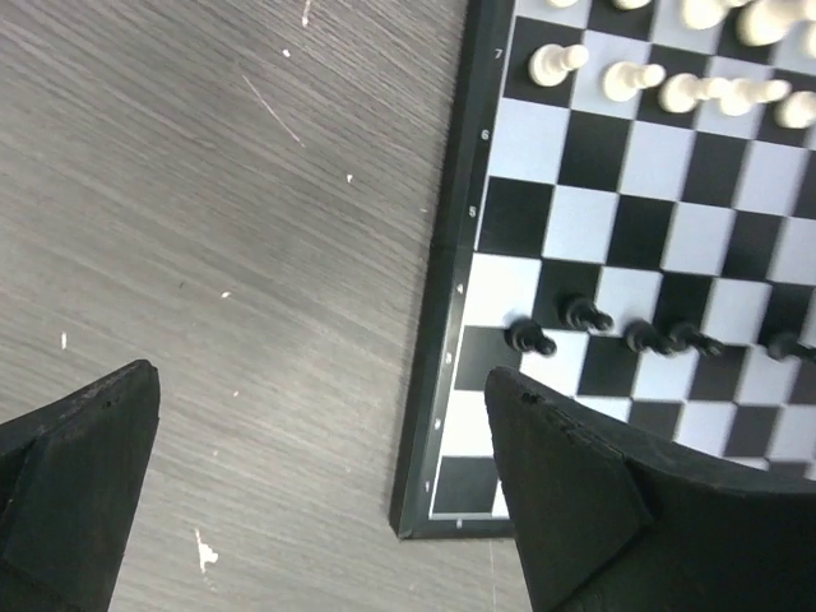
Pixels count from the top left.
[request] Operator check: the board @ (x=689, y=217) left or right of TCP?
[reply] Right
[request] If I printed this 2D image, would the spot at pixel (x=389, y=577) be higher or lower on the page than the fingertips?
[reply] Lower
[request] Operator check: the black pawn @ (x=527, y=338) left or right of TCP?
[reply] Right
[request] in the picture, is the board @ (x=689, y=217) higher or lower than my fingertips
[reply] Higher
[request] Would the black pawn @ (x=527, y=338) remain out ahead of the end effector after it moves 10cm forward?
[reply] No
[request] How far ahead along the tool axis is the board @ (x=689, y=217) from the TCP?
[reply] 11.2cm
